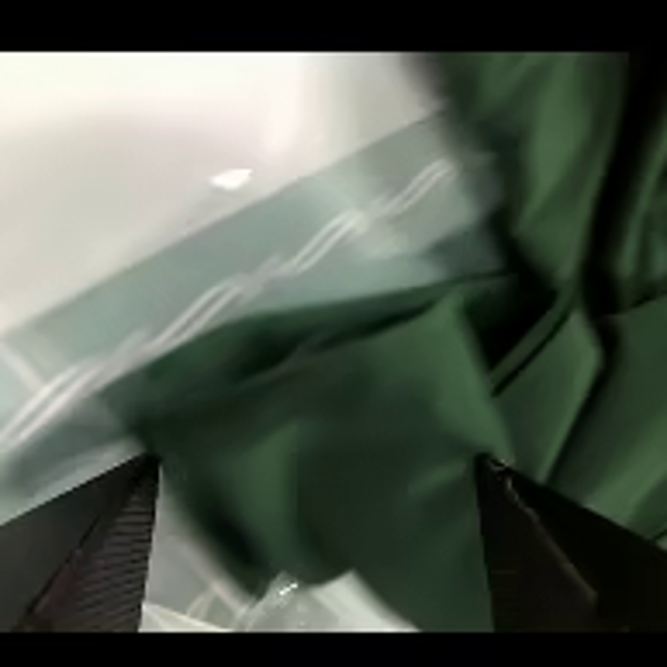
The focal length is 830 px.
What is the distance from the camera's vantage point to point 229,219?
0.155 m

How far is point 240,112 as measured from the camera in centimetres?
14.3

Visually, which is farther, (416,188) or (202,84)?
(416,188)

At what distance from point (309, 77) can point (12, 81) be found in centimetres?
5.7

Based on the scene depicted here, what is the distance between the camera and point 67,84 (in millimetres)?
117

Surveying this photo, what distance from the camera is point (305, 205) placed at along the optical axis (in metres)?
0.169

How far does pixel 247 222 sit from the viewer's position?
15.8cm

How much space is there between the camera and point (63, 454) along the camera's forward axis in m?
0.151

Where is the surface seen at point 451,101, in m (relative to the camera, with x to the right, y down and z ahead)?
(0.027, -0.053, 0.190)

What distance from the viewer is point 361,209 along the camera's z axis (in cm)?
18.3

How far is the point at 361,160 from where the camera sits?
17.5cm

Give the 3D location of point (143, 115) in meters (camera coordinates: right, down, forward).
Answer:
(-0.029, -0.034, 0.128)

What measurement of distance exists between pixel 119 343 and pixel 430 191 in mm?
88

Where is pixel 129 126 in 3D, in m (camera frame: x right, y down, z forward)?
(-0.031, -0.032, 0.128)

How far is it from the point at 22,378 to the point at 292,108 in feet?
0.220

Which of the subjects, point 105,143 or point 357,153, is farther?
point 357,153

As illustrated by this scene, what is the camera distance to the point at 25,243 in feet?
0.405

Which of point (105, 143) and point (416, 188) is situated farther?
point (416, 188)

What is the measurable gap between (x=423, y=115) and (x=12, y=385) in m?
0.104

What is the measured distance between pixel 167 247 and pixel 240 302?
0.025m

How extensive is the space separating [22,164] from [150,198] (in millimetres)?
24
